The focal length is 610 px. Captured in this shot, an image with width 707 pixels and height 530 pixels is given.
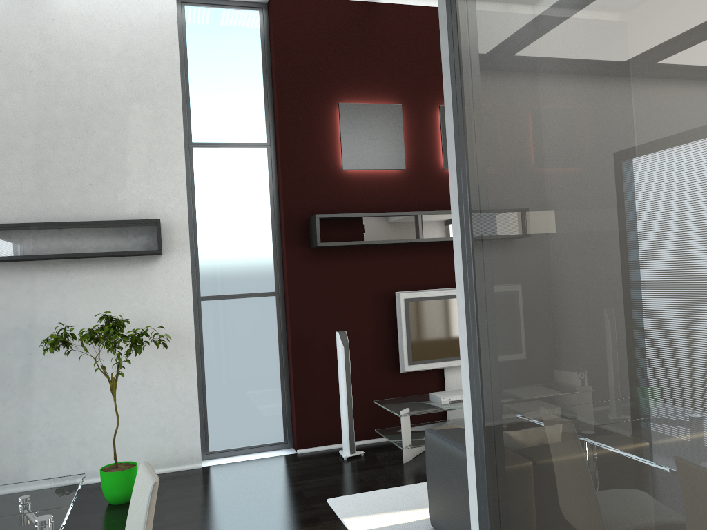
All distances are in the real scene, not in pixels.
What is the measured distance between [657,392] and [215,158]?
5.44m

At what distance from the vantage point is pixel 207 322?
5941 millimetres

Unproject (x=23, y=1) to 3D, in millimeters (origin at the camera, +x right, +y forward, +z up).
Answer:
(-2899, 5374, 2318)

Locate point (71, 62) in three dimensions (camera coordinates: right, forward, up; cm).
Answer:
(-252, 547, 181)

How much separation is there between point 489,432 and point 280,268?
4.63m

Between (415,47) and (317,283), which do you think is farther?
(415,47)

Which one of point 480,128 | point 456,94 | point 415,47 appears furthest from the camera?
point 415,47

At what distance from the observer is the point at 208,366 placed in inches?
233

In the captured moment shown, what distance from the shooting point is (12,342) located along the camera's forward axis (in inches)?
207

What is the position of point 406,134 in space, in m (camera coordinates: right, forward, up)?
(0.55, 6.39, 1.36)

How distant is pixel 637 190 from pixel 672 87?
18cm

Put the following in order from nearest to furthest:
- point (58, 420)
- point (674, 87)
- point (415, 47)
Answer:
point (674, 87)
point (58, 420)
point (415, 47)

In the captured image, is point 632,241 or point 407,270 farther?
point 407,270

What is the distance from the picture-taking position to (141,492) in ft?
7.71

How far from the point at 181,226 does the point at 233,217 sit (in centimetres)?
55

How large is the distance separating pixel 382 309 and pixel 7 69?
4053mm

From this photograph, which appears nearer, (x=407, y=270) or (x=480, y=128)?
(x=480, y=128)

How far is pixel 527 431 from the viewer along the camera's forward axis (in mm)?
1496

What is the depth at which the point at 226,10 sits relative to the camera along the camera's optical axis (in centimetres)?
610

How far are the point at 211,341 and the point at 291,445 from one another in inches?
52.0

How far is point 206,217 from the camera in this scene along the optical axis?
5972mm

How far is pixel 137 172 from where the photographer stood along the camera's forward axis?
220 inches

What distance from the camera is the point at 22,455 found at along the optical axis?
207 inches
